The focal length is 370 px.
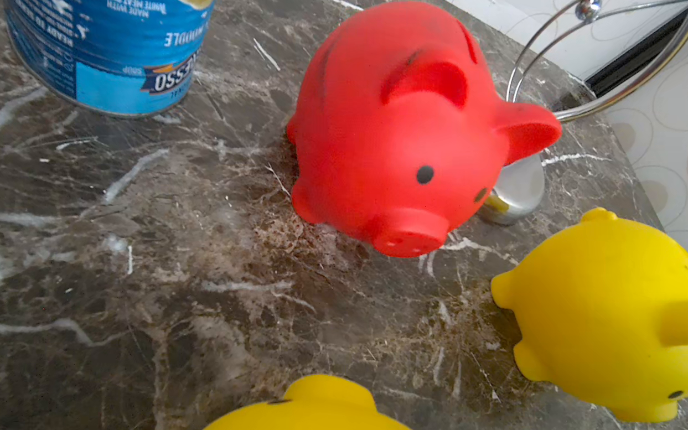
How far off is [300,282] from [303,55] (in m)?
0.169

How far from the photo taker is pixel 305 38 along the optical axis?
0.295 metres

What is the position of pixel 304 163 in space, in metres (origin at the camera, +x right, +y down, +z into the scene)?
(-0.021, -0.024, 0.193)

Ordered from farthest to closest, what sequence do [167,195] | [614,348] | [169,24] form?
1. [614,348]
2. [167,195]
3. [169,24]

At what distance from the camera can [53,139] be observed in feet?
0.509

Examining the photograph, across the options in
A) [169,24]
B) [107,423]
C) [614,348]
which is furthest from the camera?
[614,348]

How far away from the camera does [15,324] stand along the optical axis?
11.9 cm

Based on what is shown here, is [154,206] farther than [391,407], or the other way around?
[391,407]

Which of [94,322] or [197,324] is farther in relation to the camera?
[197,324]

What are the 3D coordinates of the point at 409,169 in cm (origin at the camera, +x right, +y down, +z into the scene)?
(2.6, -1.7, 15.8)

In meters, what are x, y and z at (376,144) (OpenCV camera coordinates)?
(0.012, -0.026, 0.158)

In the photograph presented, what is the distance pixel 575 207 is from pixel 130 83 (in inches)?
18.10

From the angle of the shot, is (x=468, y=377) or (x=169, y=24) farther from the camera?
(x=468, y=377)

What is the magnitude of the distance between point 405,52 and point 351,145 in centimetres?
4.0

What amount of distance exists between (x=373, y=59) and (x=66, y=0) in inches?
4.64

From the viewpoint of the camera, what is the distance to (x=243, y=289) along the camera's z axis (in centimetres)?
17.6

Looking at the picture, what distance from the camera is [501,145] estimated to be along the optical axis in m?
0.176

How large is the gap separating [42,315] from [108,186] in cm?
5.9

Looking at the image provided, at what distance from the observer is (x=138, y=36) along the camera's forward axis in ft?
0.484

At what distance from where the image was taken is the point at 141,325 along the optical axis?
0.469ft

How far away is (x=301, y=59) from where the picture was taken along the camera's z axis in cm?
28.1

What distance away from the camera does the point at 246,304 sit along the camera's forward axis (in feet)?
0.569

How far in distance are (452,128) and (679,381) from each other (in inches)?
7.41
